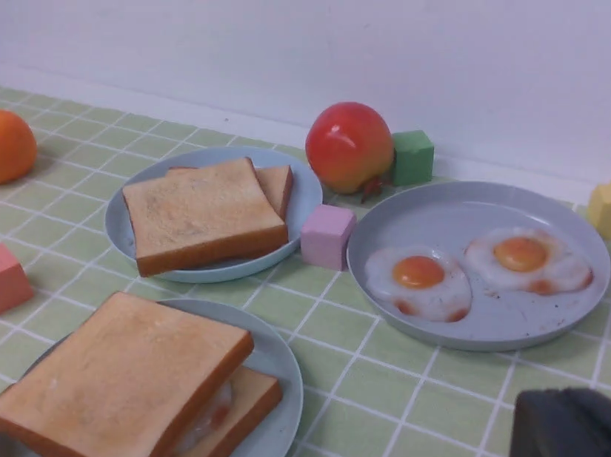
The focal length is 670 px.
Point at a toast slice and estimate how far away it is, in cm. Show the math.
Location: (102, 407)
Edges: (58, 456), (173, 308)
Size in pixels = sqrt((173 - 58)^2 + (456 - 308)^2) = 187 px
Actual size: about 11.5 cm
Distance from the camera = focal length * actual size / size in pixels = 670 * 11.5 / 187 = 41.2 cm
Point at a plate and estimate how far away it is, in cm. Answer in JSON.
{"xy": [441, 213], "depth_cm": 56.3}
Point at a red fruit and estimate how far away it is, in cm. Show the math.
Location: (349, 141)
Edges: (331, 189), (369, 107)
Size in pixels = sqrt((369 - 331)^2 + (189 - 107)^2) = 90 px
Actual size: about 7.5 cm
Distance from the camera = focal length * actual size / size in pixels = 670 * 7.5 / 90 = 55.8 cm
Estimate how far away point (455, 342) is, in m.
0.441
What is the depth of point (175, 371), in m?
0.395
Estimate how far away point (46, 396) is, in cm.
39.7
